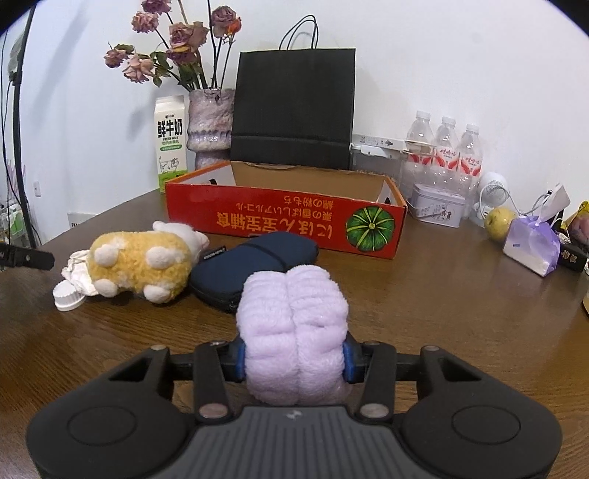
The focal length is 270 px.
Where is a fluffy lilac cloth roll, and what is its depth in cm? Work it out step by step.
Pixel: (293, 324)
Edges: (239, 335), (347, 334)
Span in the image = √((347 − 239)² + (335 − 334)²) = 108 px
Real span ≈ 4.6 cm
Distance from the camera = focal length × real span ÷ span in the image = 270 × 4.6 ÷ 108 = 11.5 cm
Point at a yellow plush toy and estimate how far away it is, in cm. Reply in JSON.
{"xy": [142, 263], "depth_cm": 20.0}
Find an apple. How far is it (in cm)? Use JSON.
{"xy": [498, 222], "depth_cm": 40.9}
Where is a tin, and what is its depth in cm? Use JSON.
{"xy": [438, 209], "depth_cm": 47.1}
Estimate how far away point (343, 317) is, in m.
0.121
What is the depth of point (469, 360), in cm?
18.3
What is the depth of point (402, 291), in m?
0.272
